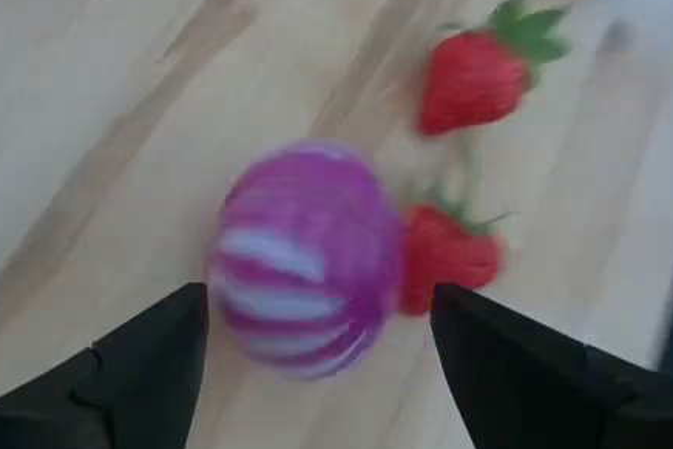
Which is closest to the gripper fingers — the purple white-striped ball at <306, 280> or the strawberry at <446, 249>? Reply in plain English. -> The purple white-striped ball is closer.
